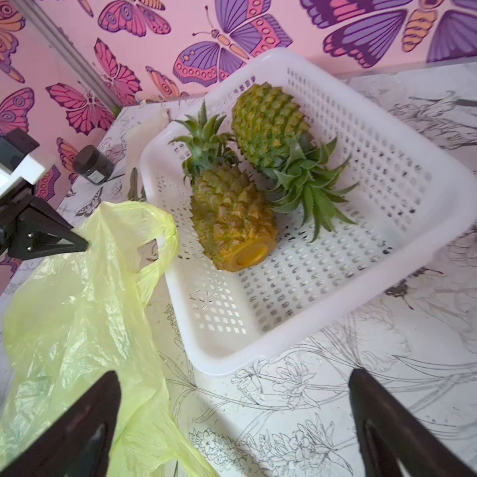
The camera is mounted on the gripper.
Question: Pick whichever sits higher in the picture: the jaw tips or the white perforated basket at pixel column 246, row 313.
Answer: the white perforated basket at pixel column 246, row 313

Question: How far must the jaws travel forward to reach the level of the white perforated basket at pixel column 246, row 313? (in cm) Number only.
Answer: 20

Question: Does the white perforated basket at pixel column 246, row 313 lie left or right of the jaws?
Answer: right

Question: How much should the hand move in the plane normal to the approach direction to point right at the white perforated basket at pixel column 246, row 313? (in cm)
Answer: right by 1 / down by 15

